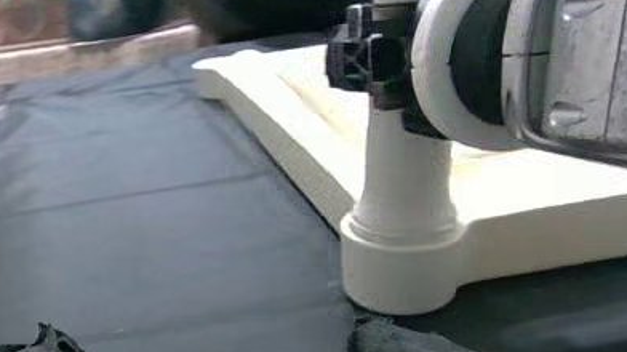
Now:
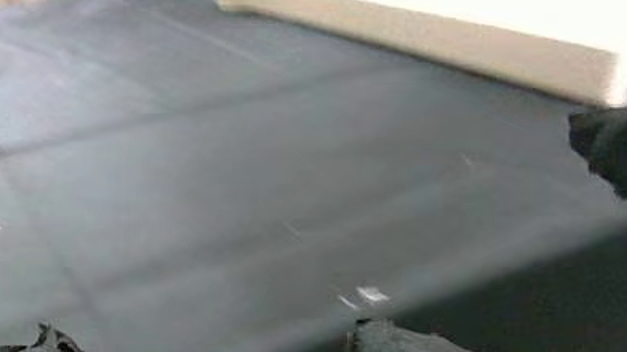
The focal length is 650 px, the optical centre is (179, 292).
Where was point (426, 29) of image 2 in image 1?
hidden
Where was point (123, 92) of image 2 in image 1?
[108, 163]
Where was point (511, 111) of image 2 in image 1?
hidden
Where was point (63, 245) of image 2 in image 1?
out of view
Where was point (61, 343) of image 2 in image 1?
on the gripper
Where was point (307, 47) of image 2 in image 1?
hidden
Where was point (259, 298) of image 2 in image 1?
out of view
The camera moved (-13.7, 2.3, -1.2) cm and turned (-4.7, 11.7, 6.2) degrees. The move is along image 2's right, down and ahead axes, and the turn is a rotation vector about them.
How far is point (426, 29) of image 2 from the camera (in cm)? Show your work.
Same point in image 1: hidden, so can't triangulate
Estimated depth: about 50.9 cm
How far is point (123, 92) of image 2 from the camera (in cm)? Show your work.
Same point in image 1: (108, 163)
Lens distortion: small
With the camera's turn undone = (108, 163) rotated by (4.7, -11.7, -6.2) degrees = (-52, 115)
Shift in x = -52 - 123 = -175 px
Pixels from centre = -52 - 179 = -231 px
Depth = (focal length * move right - pixels from centre * move ahead) / shift = (650 * (-13.7) - (-231) * (-1.2)) / (-175) = (-8905 - 277.2) / (-175) = -9182.2 / (-175) = 52.5 cm
